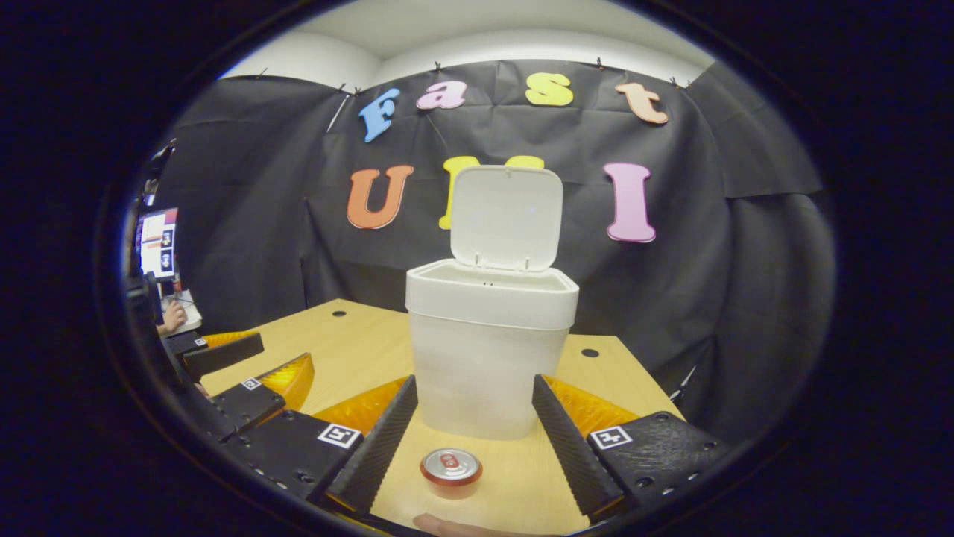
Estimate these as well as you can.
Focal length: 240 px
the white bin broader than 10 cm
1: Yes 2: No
1
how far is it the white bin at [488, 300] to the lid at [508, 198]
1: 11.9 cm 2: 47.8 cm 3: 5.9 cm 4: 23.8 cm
4
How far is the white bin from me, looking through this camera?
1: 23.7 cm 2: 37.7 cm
1
